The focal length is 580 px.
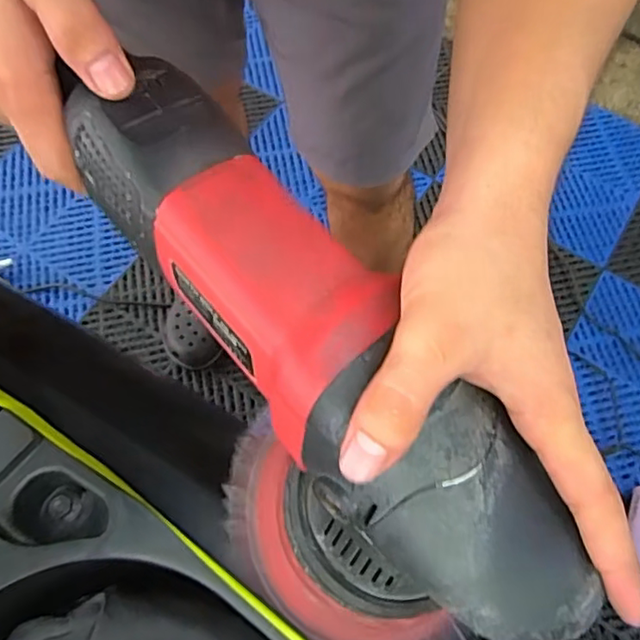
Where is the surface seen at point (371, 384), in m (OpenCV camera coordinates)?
(0.018, 0.022, 0.197)

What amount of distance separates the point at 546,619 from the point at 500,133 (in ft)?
0.60

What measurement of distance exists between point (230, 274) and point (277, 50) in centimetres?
40.1

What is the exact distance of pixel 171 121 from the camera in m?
0.25

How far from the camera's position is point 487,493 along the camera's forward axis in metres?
0.22

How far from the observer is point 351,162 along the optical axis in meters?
0.60

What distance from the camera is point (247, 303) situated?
0.763 ft

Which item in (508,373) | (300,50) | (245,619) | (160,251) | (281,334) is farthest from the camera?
(300,50)

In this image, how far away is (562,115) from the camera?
0.753 feet

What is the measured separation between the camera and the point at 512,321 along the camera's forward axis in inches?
7.97

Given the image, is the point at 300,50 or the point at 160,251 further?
the point at 300,50

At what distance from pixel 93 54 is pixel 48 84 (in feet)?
0.09

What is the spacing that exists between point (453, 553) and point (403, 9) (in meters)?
0.45

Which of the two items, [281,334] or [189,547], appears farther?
[189,547]

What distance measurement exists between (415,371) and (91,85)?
6.90 inches

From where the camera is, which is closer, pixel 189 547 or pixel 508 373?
pixel 508 373

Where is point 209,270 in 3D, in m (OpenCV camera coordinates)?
(-0.044, -0.020, 0.237)

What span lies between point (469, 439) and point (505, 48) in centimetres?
16.8

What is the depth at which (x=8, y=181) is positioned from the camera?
125.4cm

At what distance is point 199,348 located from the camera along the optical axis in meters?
1.04

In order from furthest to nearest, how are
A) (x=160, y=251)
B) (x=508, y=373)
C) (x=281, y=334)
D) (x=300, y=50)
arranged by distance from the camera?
(x=300, y=50) → (x=160, y=251) → (x=281, y=334) → (x=508, y=373)

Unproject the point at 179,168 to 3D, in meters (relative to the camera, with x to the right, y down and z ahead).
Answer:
(-0.058, -0.063, 0.245)

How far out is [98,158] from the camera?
0.25 metres
